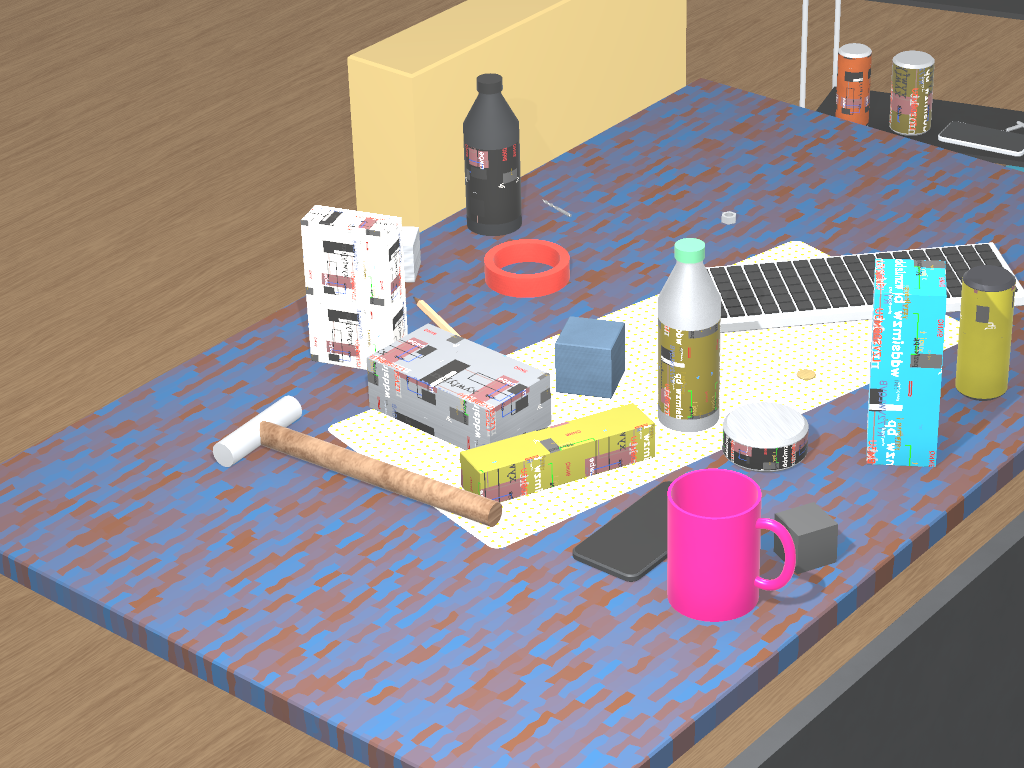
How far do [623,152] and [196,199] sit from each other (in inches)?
60.92

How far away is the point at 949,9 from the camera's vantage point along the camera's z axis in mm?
3959

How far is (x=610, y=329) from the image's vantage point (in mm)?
2683

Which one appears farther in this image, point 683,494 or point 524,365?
point 524,365

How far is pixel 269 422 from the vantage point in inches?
102.70

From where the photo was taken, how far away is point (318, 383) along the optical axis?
8.934 feet

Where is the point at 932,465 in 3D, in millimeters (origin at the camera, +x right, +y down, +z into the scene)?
(415, 80, 2546)

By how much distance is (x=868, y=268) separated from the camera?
9.433ft

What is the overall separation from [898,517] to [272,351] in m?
0.721

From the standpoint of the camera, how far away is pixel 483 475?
8.159 ft

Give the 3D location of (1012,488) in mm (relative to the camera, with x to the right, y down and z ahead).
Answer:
(715, 149, 3689)

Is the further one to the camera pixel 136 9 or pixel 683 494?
pixel 136 9

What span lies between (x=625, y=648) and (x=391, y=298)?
553 mm

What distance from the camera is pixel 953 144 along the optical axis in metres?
4.095

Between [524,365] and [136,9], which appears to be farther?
[136,9]

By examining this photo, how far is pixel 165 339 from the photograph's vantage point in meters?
4.137

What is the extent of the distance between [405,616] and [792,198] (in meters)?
0.942
